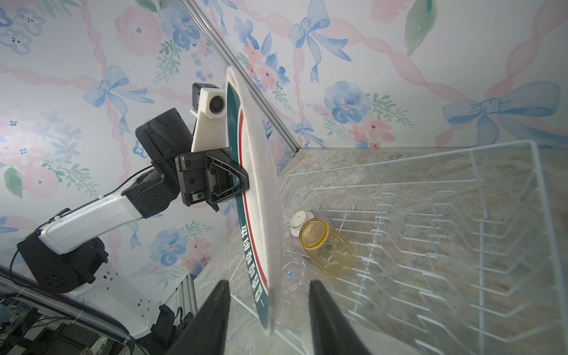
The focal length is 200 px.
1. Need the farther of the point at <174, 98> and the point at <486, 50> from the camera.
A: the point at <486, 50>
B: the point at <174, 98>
B: the point at <174, 98>
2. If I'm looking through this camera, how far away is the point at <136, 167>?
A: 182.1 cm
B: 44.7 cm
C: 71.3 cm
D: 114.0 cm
C: 71.3 cm
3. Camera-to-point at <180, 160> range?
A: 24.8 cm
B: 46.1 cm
A: 24.8 cm
